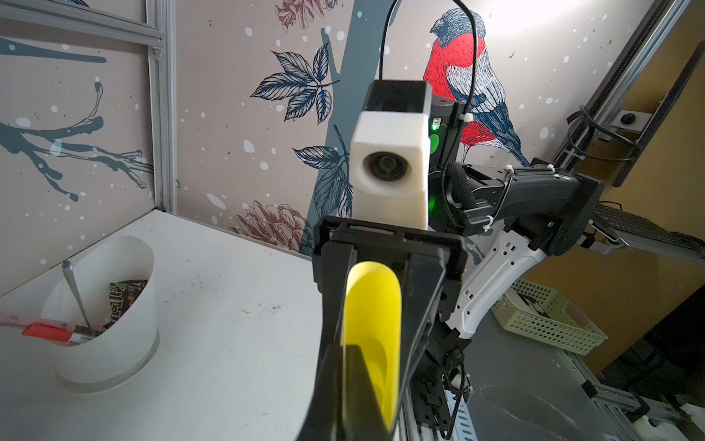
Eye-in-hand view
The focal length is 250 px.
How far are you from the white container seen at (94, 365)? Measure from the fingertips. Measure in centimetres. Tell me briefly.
41.8 centimetres from the fingertips.
